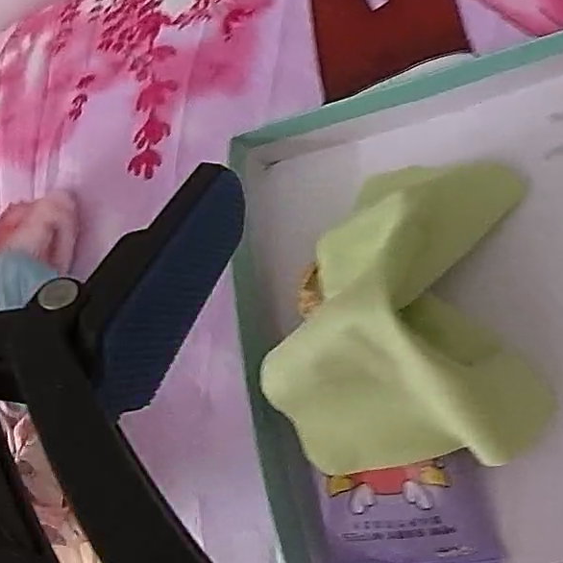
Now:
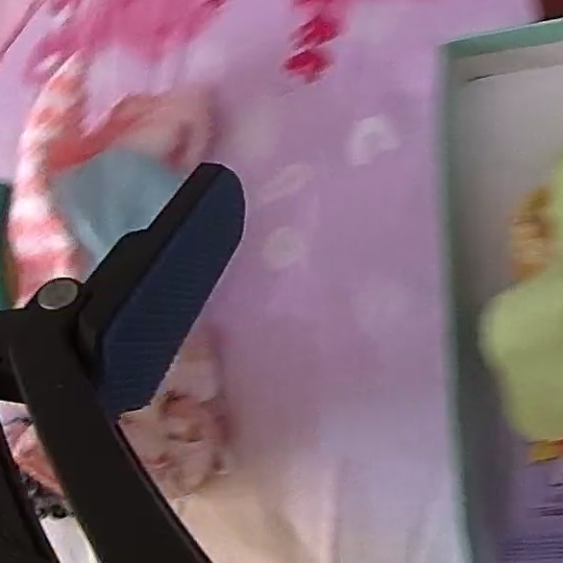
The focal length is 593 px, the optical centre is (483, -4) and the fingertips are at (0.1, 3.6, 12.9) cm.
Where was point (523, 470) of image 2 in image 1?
[326, 501]
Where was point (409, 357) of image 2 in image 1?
[235, 409]
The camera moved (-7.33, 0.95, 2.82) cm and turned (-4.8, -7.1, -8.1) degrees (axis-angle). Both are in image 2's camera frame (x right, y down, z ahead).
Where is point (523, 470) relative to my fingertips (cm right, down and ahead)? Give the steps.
In image 1: (326, 501)
Lens distortion: too large to triangulate
Depth ≈ 14.3 cm
Right of the camera ≈ 1.3 cm
Down from the camera ≈ 15.0 cm
From the fingertips = (right, down, depth) − fingertips = (1.3, 15.0, 14.3) − (0.1, 3.6, 12.9) = (1.2, 11.4, 1.4) cm
Is that point where the fingertips would close? no
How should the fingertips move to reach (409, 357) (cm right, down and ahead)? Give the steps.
In image 1: (235, 409)
Lens distortion: too large to triangulate
Depth ≈ 18.8 cm
Right of the camera ≈ -2.7 cm
Down from the camera ≈ 13.3 cm
From the fingertips = (right, down, depth) − fingertips = (-2.7, 13.3, 18.8) − (0.1, 3.6, 12.9) = (-2.8, 9.7, 5.9) cm
Is that point where the fingertips would close? no
